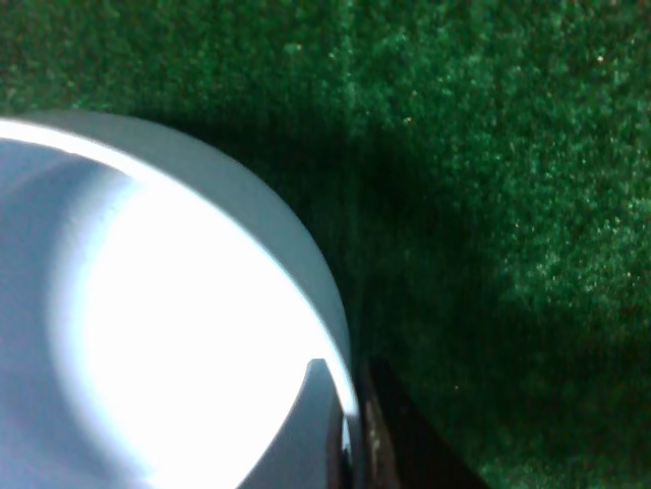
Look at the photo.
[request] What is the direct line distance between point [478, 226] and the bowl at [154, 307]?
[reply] 8.0cm.
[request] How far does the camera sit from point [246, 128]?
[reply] 13.8cm.
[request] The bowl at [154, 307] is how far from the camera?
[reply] 15.1cm.
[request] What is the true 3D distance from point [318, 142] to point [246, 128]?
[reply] 1.7cm.
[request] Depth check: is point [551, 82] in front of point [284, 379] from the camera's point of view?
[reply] Yep.
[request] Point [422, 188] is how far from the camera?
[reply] 13.6cm.
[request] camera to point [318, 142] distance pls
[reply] 13.6cm.
